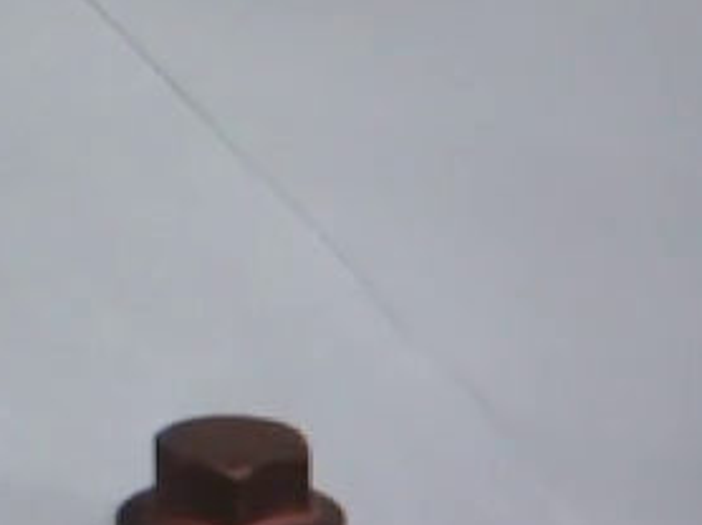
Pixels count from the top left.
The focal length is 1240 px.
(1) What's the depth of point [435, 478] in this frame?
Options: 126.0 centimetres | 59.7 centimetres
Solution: 59.7 centimetres
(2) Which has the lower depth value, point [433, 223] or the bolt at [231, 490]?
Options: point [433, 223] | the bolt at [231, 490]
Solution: the bolt at [231, 490]
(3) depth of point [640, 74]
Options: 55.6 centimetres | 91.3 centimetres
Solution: 55.6 centimetres
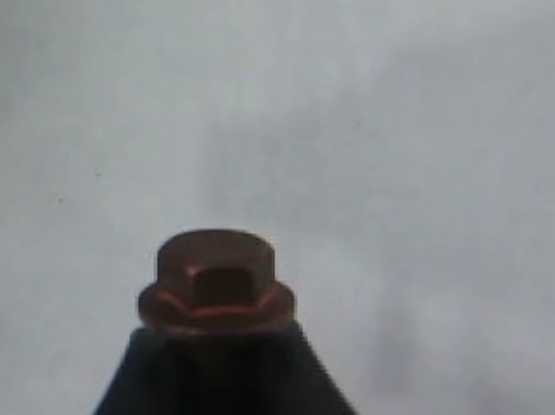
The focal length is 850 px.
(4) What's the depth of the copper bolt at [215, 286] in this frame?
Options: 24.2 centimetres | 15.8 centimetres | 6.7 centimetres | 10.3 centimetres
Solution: 10.3 centimetres
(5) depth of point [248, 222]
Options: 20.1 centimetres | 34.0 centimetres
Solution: 20.1 centimetres
